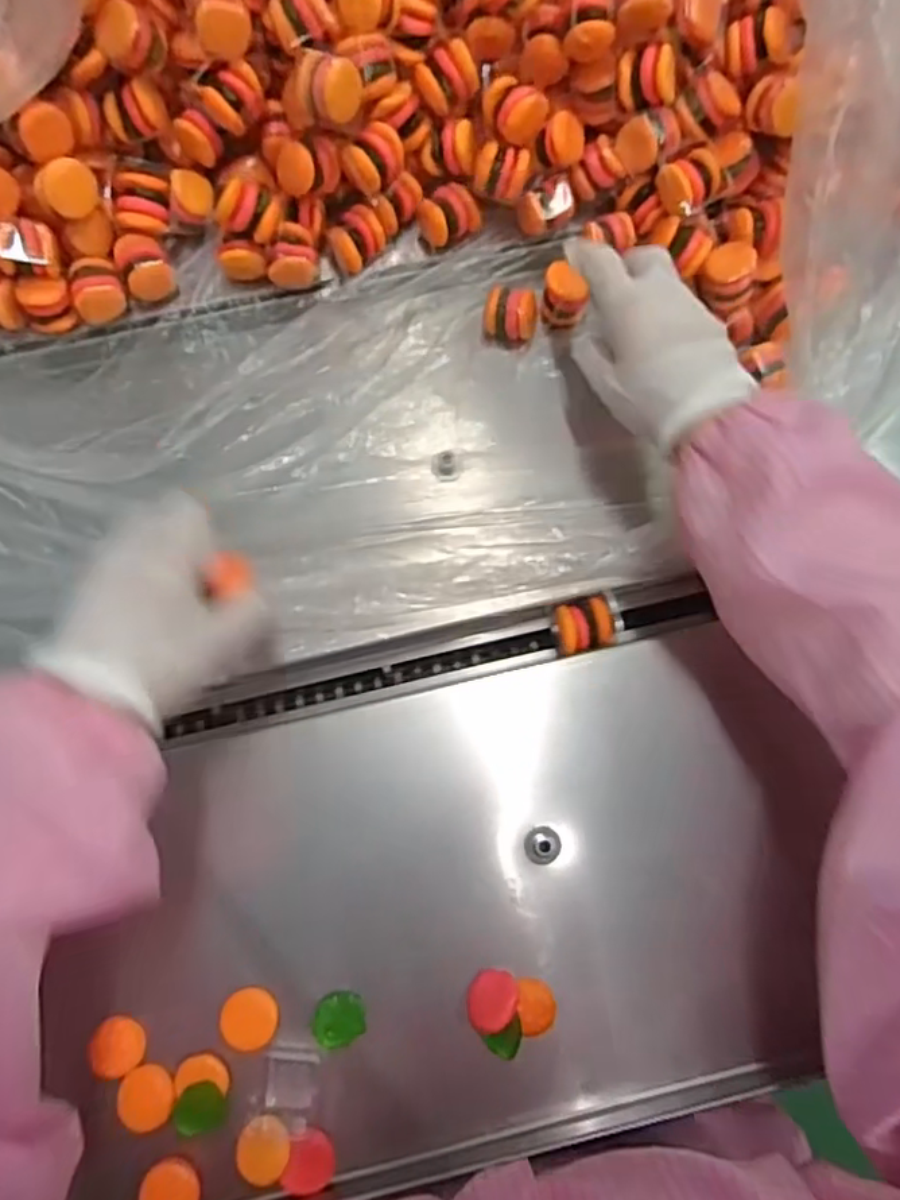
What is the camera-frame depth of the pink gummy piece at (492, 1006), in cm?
39.9
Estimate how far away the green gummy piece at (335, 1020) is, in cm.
40.1
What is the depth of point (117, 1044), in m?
0.391
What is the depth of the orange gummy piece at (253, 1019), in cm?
39.7
